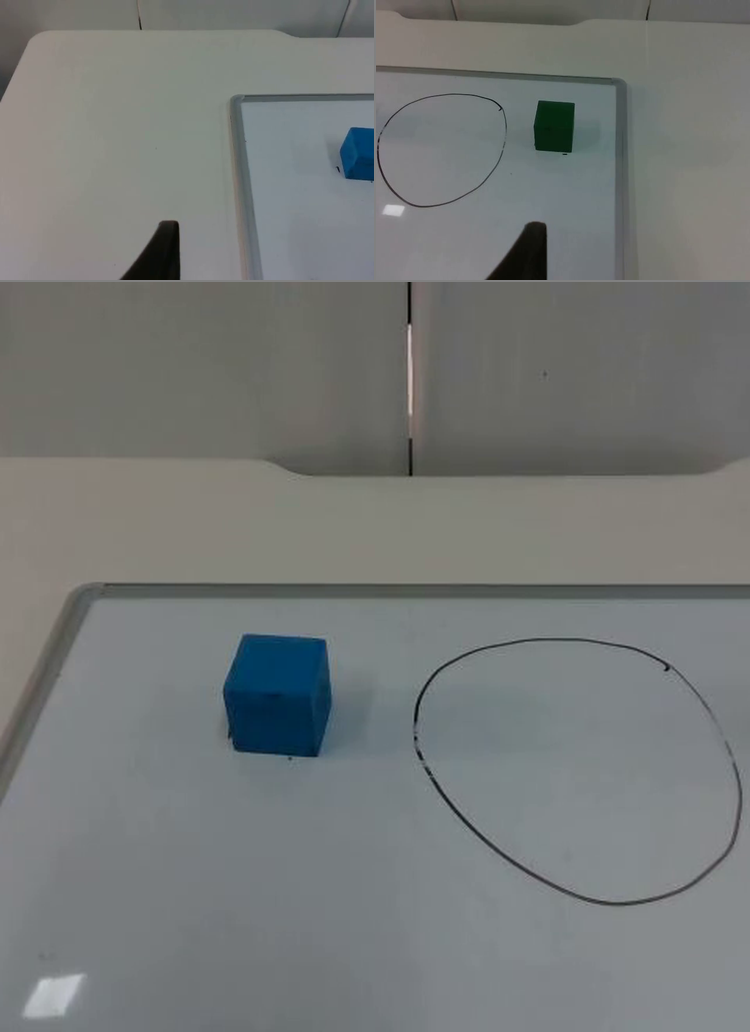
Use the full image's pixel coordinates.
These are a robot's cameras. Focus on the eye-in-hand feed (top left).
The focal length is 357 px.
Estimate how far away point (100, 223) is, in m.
0.440
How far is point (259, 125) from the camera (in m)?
0.544
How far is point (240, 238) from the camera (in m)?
0.429
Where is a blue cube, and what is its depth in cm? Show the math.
Pixel: (357, 153)
Edges: (356, 127), (356, 179)
Size in pixels = 179 - 127 = 52 px
Physical size ~ 6.8 cm
Depth = focal length * physical size / size in pixels = 357 * 6.8 / 52 = 46.7 cm
